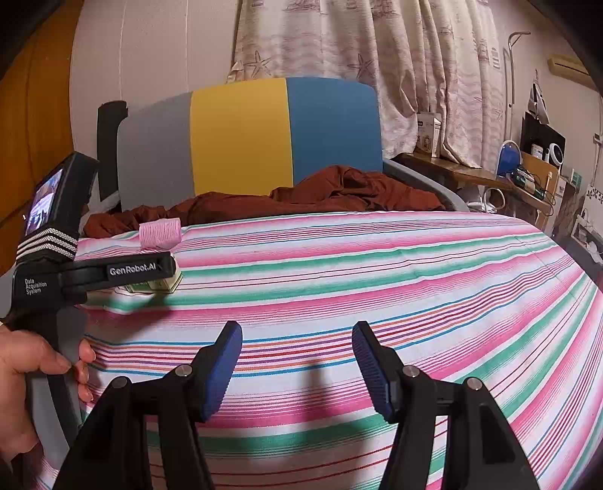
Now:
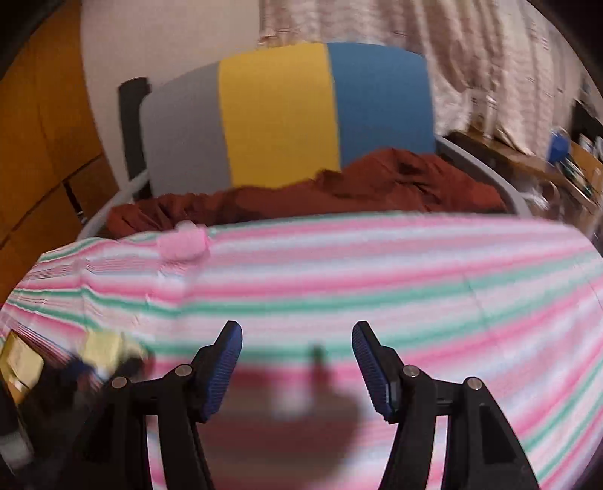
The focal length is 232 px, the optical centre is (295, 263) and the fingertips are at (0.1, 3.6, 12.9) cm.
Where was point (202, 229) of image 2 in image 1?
[178, 220]
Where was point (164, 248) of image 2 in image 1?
[144, 236]
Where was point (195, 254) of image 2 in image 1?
[171, 242]
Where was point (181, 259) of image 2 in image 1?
[159, 246]
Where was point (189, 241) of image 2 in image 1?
[167, 230]
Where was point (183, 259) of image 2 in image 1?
[161, 245]
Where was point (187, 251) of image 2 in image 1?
[165, 238]
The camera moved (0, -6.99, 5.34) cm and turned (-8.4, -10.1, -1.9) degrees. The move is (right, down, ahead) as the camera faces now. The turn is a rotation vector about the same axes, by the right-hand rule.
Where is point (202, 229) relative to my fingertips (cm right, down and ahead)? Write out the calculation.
Same point in image 1: (178, 220)
Lens distortion: too large to triangulate
Depth: about 25.8 cm
Right of the camera: about -11.1 cm
Down from the camera: about -4.0 cm
From the fingertips = (right, down, depth) - fingertips = (-11.1, -4.0, 25.8) - (0.1, 3.6, 12.9) = (-11.2, -7.6, 12.9) cm
Between the fingers? no
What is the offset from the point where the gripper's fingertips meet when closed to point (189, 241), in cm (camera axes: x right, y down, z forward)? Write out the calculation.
Same point in image 1: (167, 230)
Lens distortion: too large to triangulate
Depth: about 25.3 cm
Right of the camera: about -12.6 cm
Down from the camera: about -2.6 cm
From the fingertips = (right, down, depth) - fingertips = (-12.6, -2.6, 25.3) - (0.1, 3.6, 12.9) = (-12.7, -6.2, 12.4) cm
Between the fingers? no
